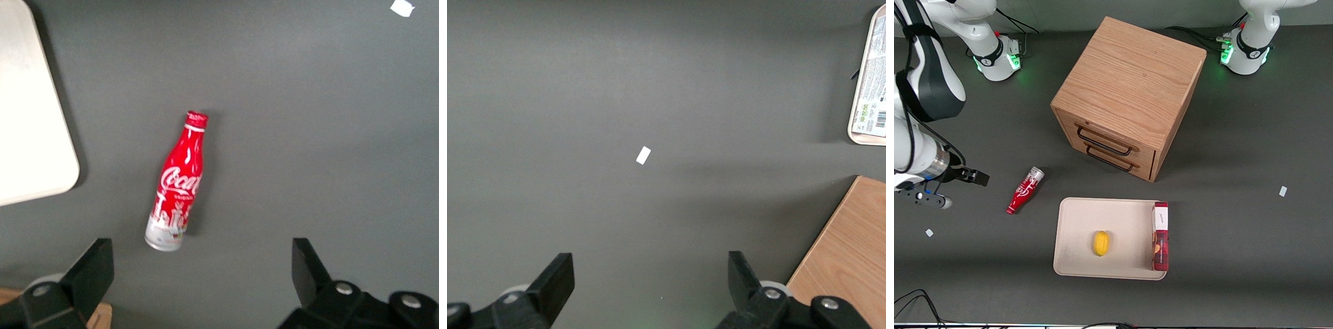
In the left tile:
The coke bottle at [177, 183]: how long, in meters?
About 0.190 m
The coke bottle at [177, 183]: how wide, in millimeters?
About 51 mm
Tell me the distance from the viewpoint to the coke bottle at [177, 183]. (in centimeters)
About 38.6 cm
